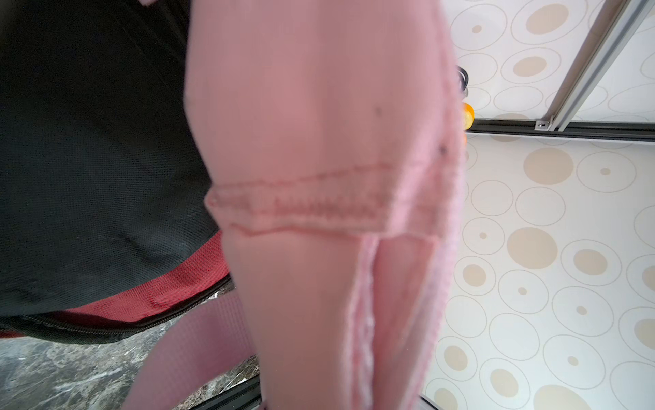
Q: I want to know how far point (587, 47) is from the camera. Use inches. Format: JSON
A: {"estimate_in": 17.5}
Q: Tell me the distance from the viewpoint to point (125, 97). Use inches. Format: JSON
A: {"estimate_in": 6.1}
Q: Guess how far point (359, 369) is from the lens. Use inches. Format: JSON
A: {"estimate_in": 2.7}
